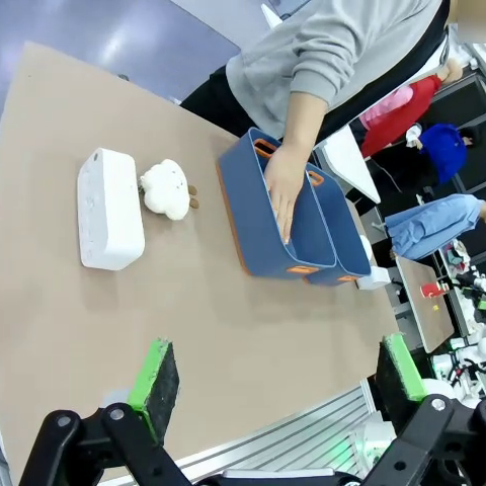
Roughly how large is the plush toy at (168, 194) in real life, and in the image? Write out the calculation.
True span: about 8.4 cm
Opposite edges: (150, 169), (184, 216)
Span in pixels = sqrt((184 - 150)^2 + (216 - 169)^2) = 58 px
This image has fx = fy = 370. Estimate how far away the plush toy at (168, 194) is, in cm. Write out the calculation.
Depth = focal length * true span / span in pixels = 370 * 8.4 / 58 = 53.6 cm
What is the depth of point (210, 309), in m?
0.53
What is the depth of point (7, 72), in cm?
116.6
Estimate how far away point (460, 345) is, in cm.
249.9
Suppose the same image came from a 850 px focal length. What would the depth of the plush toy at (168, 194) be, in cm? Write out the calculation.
Depth = focal length * true span / span in pixels = 850 * 8.4 / 58 = 123.1 cm
